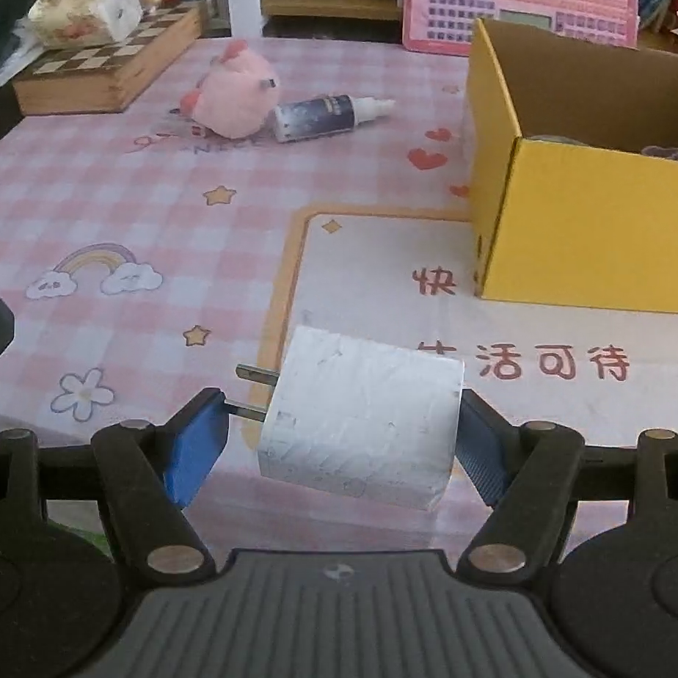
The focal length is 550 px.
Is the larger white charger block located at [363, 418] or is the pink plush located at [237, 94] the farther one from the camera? The pink plush
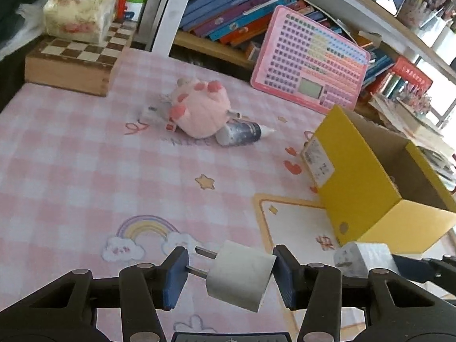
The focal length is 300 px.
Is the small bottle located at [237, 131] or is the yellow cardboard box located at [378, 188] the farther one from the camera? The small bottle
